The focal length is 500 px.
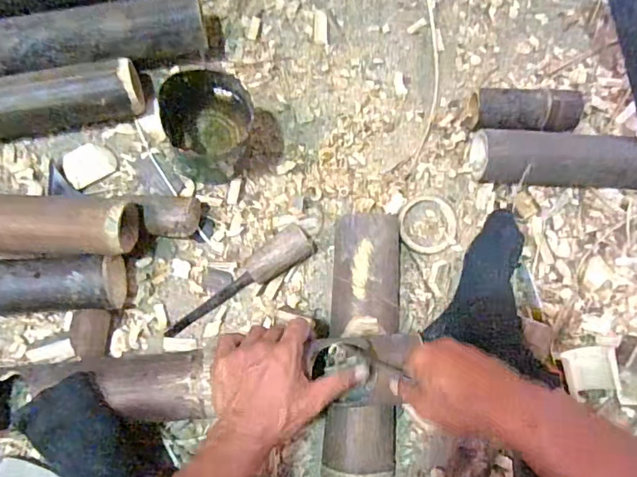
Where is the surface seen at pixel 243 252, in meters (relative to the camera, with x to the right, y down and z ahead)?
(-0.094, 0.018, 0.624)

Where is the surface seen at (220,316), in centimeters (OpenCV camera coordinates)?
(-12.1, 9.7, 61.0)

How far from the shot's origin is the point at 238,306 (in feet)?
2.02

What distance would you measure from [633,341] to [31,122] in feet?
2.57

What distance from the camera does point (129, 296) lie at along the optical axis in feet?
1.95

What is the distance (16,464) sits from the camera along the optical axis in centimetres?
57.3

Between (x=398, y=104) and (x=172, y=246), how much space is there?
13.73 inches

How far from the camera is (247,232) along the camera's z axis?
0.63 meters

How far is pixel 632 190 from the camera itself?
0.64m

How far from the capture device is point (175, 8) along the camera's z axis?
0.60m

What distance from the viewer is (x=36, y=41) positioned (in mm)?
576

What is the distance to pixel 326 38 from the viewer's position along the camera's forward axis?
0.68 metres

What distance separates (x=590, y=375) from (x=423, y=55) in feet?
1.50

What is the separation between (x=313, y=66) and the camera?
669 millimetres

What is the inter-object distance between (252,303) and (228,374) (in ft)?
0.50

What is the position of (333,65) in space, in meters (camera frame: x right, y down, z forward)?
(0.019, -0.230, 0.671)

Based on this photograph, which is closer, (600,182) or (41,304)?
(41,304)

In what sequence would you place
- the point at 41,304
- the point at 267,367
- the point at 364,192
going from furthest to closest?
1. the point at 364,192
2. the point at 41,304
3. the point at 267,367

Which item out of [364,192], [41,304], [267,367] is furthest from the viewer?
[364,192]

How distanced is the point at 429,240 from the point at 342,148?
16.2cm

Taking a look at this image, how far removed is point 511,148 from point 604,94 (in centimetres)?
17.3

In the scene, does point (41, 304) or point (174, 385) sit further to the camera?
point (41, 304)

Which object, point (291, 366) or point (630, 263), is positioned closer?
point (291, 366)
